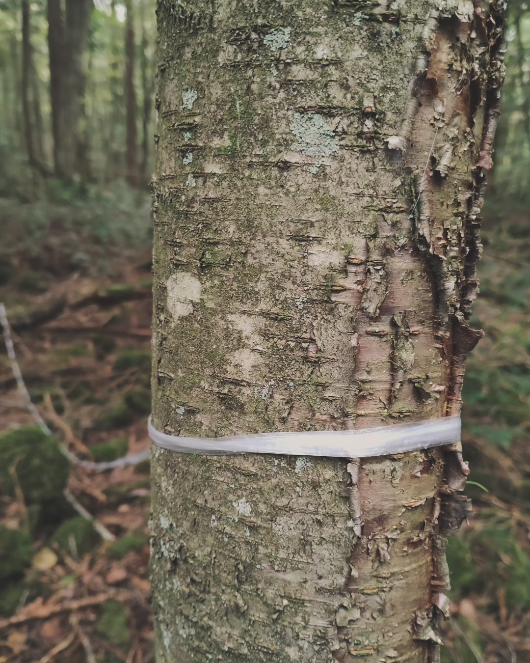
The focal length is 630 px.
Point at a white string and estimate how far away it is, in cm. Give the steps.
Pixel: (322, 441)
Edges: (157, 444), (460, 436)
Apparent size = √((460 − 157)² + (444 − 436)²) = 303 px
Physical size ≈ 20.0 cm
Depth = focal length × physical size / apparent size = 630 × 20.0 / 303 = 41.6 cm
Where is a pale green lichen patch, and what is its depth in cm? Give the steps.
Pixel: (313, 137)
Edges: (297, 113), (327, 157)
Apparent size = √((327 − 297)² + (157 − 113)²) = 53 px
Physical size ≈ 3.4 cm
Depth = focal length × physical size / apparent size = 630 × 3.4 / 53 = 40.4 cm
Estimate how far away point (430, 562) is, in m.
0.443
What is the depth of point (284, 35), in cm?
39.8
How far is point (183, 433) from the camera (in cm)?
43.8
